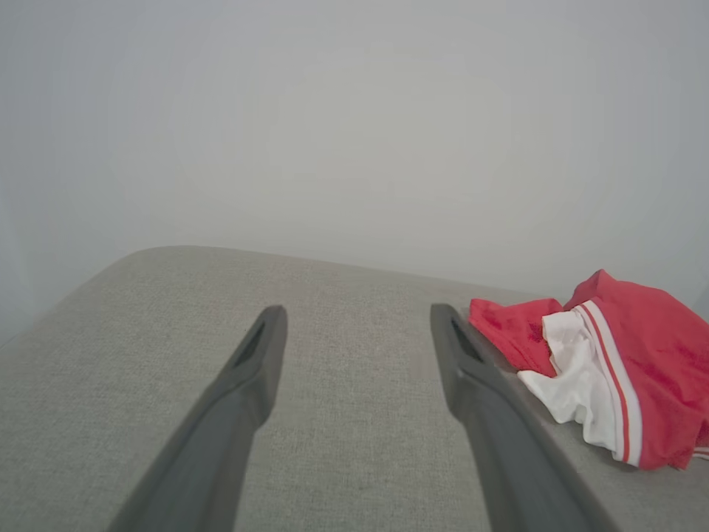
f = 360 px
Question: does pixel (544, 364) sit further than 100 mm away from the lens
True or false?
Answer: true

Question: Work out how far the shirt at (689, 400) is from the camera's viewpoint.
Answer: roughly 250 mm

Question: how far away is the shirt at (689, 400) from pixel (494, 435)
Answer: roughly 295 mm

